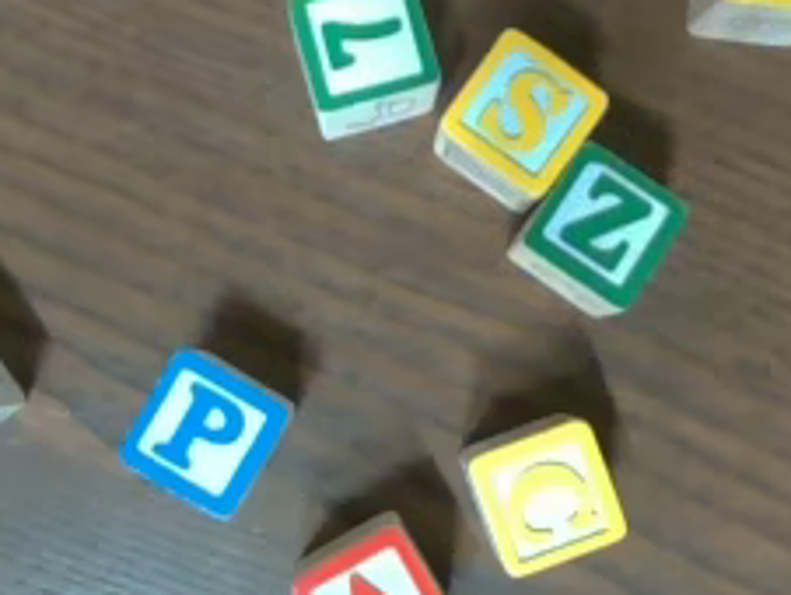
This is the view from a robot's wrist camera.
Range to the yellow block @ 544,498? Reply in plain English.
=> In camera coordinates, the yellow block @ 544,498 has a depth of 26.5 cm.
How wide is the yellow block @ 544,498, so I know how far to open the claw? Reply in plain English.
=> The yellow block @ 544,498 measures 3.1 cm across.
